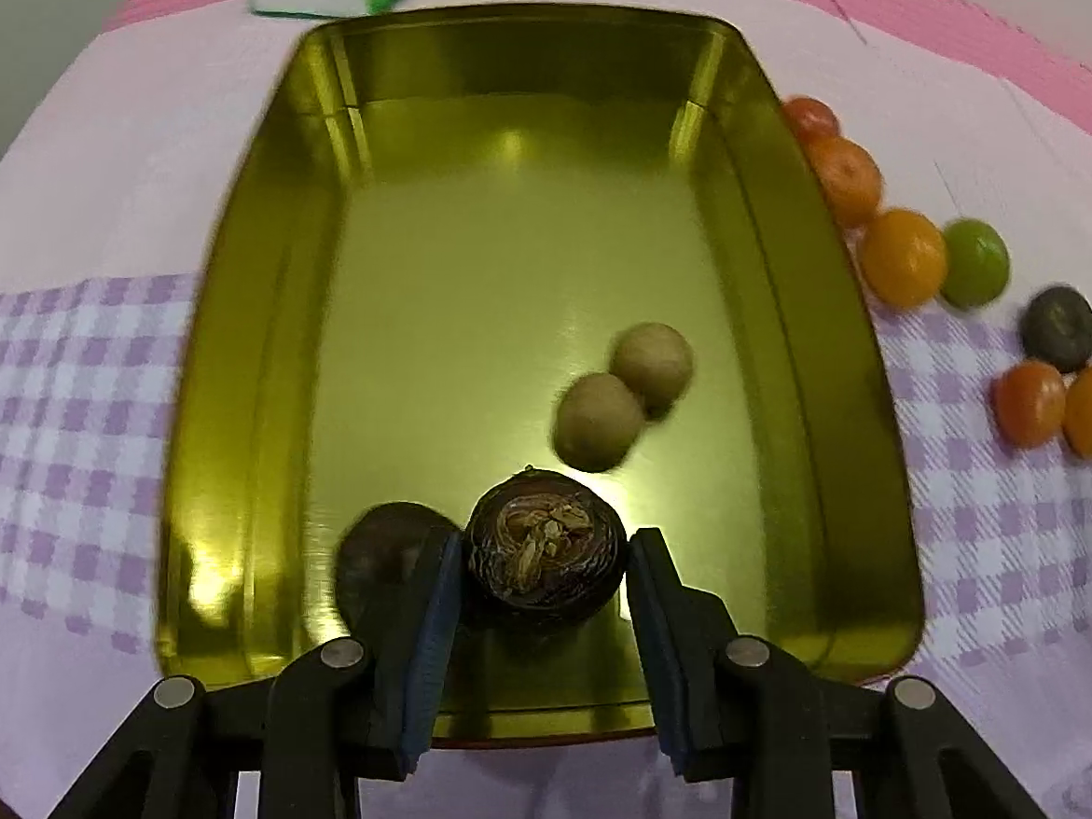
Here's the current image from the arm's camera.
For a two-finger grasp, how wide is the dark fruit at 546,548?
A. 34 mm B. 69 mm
A

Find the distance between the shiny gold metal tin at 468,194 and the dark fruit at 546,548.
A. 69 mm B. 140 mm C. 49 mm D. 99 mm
B

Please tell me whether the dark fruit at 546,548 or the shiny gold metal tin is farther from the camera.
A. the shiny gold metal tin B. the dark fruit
A

